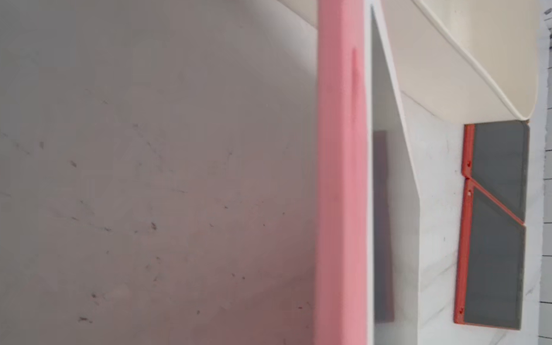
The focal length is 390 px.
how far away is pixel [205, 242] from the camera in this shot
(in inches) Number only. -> 7.6
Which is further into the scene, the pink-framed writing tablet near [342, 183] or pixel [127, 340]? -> pixel [127, 340]
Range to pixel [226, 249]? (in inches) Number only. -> 7.9
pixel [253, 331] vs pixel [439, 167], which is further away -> pixel [439, 167]
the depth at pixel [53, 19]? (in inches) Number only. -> 6.5
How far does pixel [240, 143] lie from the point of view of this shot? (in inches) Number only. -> 8.4
